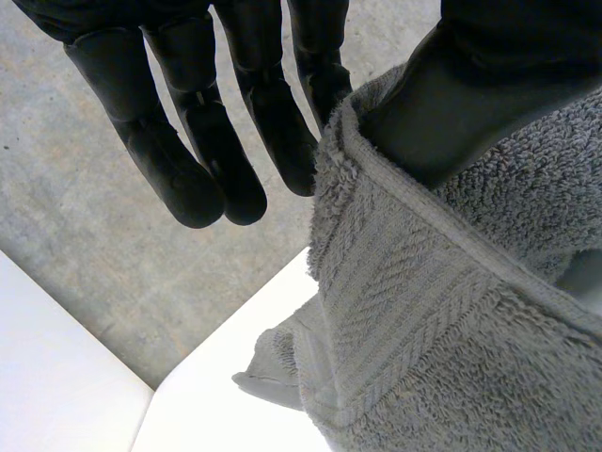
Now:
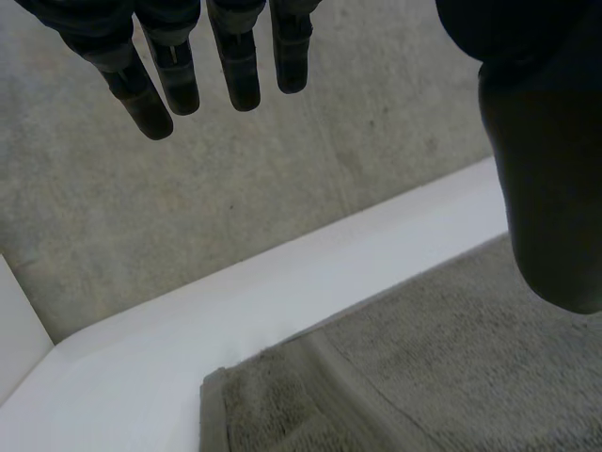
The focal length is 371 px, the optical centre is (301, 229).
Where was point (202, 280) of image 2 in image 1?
[260, 297]
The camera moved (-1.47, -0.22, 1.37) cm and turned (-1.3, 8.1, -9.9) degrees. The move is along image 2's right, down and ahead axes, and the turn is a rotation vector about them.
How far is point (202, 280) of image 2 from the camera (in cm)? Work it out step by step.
Same point in image 1: (260, 297)
Lens distortion: small
With the camera's turn undone = (260, 297) rotated by (1.3, -8.1, 9.9) degrees = (195, 277)
Shift in x = 195 - 202 = -7 px, too small to triangulate
Depth ≈ 62.0 cm
